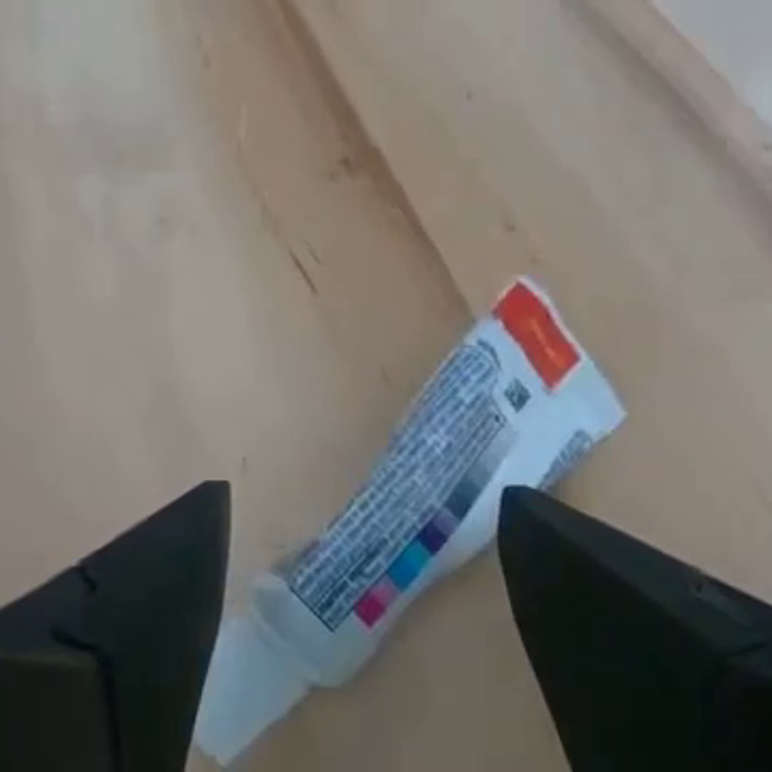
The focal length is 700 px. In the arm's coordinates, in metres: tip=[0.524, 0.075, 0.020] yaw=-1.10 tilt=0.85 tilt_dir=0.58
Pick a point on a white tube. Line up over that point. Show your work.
White tube: pixel (432, 498)
Spot straight below the gripper: (383, 520)
Error right in the image: about 0.008 m
Error up in the image: about 0.005 m
Image right, in the arm's axes = (cos(yaw), sin(yaw)) = (cos(-1.10), sin(-1.10)) = (0.454, -0.891)
Image up, in the arm's axes = (-sin(yaw), cos(yaw)) = (0.891, 0.454)
Move = error right * image right + error up * image up = 0.008 * (0.454, -0.891) + 0.005 * (0.891, 0.454) = (0.008, -0.005) m
New position = tip + move = (0.524, 0.075) + (0.008, -0.005) = (0.532, 0.070) m
Length of the move = sqrt(0.008^2 + (-0.005)^2) = 0.009 m
Lined up before moving (within 0.02 m)? 0.009 < 0.02, so yes
